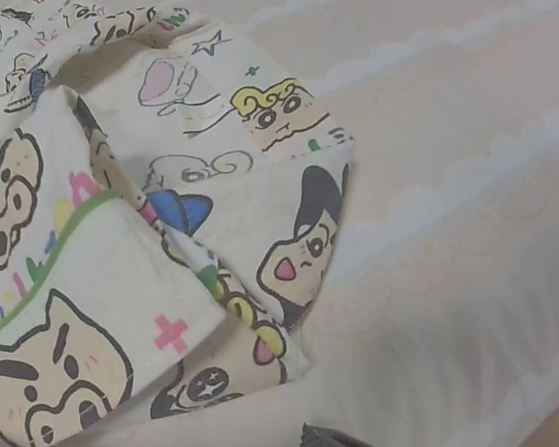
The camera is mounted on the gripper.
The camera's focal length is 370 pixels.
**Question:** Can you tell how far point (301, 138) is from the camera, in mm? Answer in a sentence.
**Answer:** The range from the camera to point (301, 138) is 156 millimetres.

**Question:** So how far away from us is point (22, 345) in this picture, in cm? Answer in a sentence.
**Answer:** In camera coordinates, point (22, 345) has a depth of 7.8 centimetres.

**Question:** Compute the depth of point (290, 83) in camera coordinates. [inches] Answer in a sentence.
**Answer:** From the lens, point (290, 83) is about 7.1 inches away.

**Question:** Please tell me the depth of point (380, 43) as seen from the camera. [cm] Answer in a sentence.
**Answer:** The distance between the lens and point (380, 43) is 20.8 centimetres.

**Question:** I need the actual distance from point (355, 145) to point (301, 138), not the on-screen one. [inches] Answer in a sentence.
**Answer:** The distance from point (355, 145) to point (301, 138) is 0.9 inches.

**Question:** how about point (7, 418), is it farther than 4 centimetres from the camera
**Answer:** Yep

